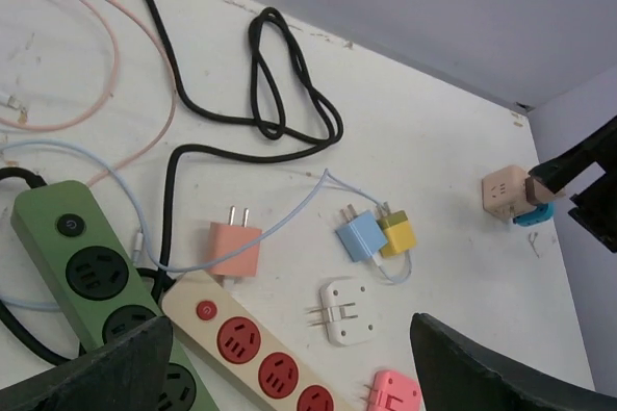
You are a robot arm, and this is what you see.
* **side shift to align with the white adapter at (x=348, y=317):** 4 cm to the right
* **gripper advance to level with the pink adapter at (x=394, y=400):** 8 cm
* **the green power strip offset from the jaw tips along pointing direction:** 10 cm
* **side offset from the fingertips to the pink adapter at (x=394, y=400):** 9 cm to the right
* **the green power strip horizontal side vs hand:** left
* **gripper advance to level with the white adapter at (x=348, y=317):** 14 cm
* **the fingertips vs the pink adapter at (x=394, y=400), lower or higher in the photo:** higher
